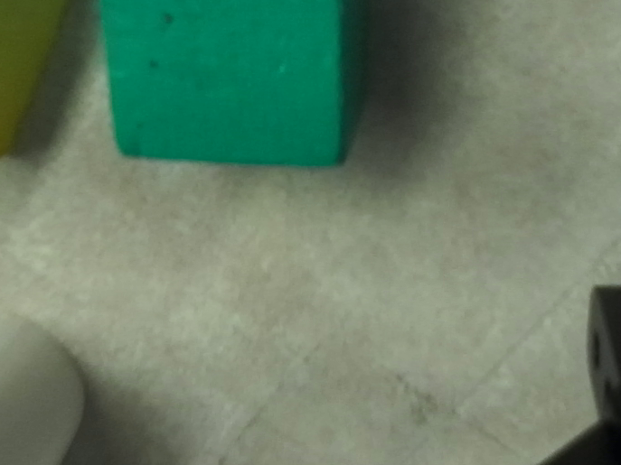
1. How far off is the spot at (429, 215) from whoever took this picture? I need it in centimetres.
17.0 centimetres
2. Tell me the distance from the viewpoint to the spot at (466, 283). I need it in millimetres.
174 millimetres
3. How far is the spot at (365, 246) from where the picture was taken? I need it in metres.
0.175 metres
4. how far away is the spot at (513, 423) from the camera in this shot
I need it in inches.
7.3 inches
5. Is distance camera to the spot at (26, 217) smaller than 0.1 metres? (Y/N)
N
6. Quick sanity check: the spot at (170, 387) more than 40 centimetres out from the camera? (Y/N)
N
